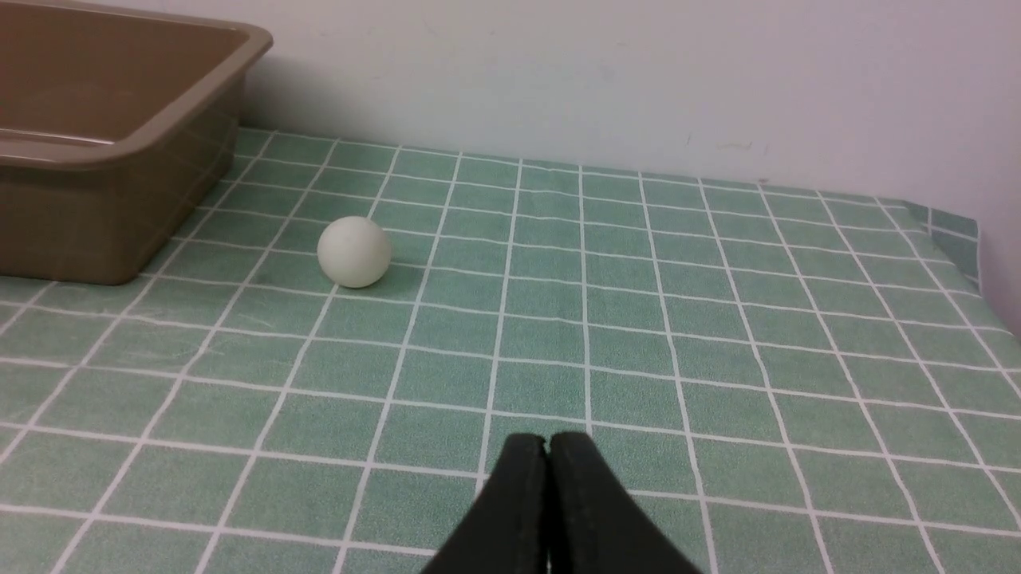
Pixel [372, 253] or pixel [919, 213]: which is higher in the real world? pixel [372, 253]
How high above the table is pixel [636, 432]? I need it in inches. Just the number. 0.0
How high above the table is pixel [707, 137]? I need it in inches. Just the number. 1.4
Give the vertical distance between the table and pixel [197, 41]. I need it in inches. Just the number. 3.2
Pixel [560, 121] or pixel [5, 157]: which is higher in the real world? pixel [5, 157]
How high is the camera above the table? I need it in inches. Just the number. 9.5
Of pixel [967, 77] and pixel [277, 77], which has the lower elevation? pixel [277, 77]
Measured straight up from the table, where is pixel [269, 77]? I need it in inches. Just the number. 1.6
